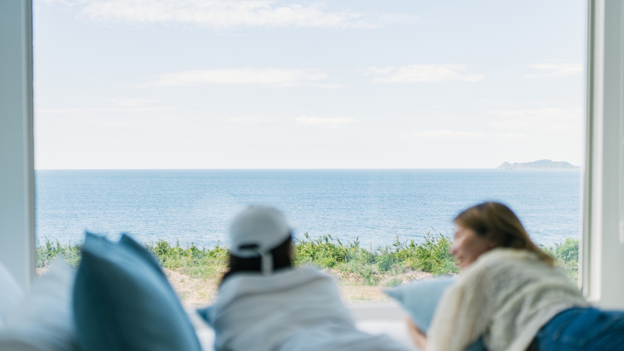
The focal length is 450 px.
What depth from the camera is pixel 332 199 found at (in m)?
3.19

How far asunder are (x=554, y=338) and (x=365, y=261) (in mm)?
1568

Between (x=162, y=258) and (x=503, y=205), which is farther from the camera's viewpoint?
(x=162, y=258)

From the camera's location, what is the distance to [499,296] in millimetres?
1438

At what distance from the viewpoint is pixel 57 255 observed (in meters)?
2.47

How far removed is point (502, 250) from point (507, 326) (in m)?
0.25

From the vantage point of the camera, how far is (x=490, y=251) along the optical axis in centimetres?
162

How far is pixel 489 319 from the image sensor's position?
57.6 inches

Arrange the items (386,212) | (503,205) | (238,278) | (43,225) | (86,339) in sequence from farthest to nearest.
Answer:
(386,212) > (43,225) > (503,205) > (238,278) > (86,339)

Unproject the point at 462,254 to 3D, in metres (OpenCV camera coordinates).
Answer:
(0.55, 0.29, 1.66)

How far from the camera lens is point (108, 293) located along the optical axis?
1011 millimetres

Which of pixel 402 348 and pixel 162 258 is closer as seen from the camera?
pixel 402 348

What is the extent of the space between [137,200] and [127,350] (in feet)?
6.45

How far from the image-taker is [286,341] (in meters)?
1.14

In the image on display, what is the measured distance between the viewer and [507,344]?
1.42 metres

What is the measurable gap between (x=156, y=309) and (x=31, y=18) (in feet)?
6.44

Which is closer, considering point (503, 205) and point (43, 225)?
point (503, 205)

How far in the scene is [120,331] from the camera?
998 mm

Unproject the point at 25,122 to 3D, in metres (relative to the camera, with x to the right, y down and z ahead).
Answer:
(-1.42, -0.26, 2.24)

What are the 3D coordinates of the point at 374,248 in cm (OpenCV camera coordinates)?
(39, 46, 286)

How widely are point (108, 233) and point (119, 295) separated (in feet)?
6.22

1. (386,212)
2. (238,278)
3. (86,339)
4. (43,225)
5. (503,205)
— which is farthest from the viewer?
(386,212)

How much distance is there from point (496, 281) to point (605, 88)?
163 centimetres
